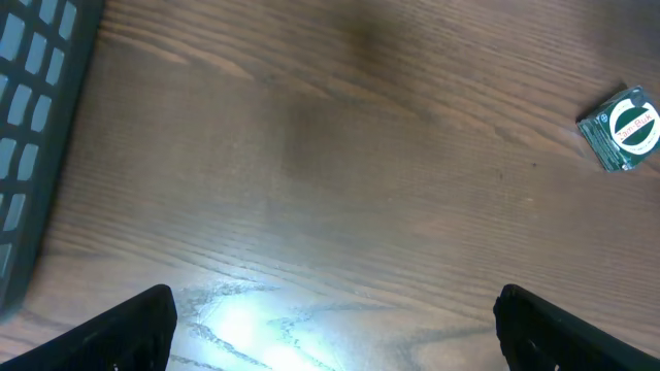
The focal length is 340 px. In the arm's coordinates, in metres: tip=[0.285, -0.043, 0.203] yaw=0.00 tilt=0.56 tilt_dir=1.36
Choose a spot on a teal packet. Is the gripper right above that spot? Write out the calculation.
Teal packet: pixel (620, 128)
Spot straight below the gripper: (300, 243)
Offset right in the picture ≈ 0.312 m
Offset up in the picture ≈ 0.115 m
Picture right, in the arm's axes = (cos(yaw), sin(yaw)) = (cos(0.00), sin(0.00)) = (1.000, 0.000)
Picture up, in the arm's axes = (-sin(yaw), cos(yaw)) = (0.000, 1.000)
Move = offset right × picture right + offset up × picture up = 0.312 × (1.000, 0.000) + 0.115 × (0.000, 1.000) = (0.312, 0.115) m
Goal = tip + move = (0.285, -0.043) + (0.312, 0.115) = (0.597, 0.072) m
Length of the move = √(0.312² + 0.115²) = 0.333 m
Lined up (within 0.02 m)? 0.333 ≥ 0.02, so no
